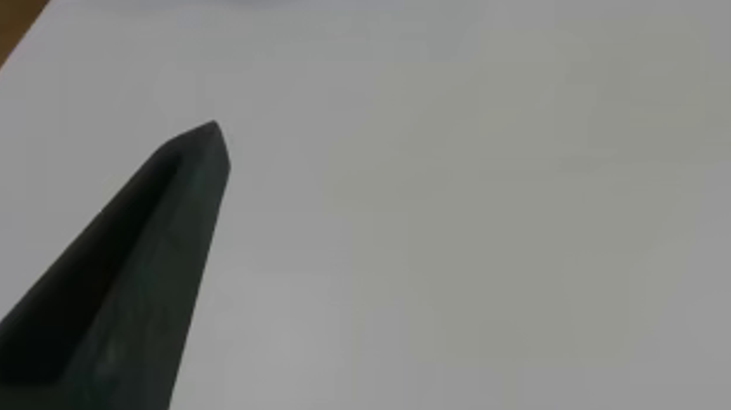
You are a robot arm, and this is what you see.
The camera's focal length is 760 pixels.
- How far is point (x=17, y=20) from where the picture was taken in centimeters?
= 195.5
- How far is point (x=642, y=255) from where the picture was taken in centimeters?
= 28.6
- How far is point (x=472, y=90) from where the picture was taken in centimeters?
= 37.2
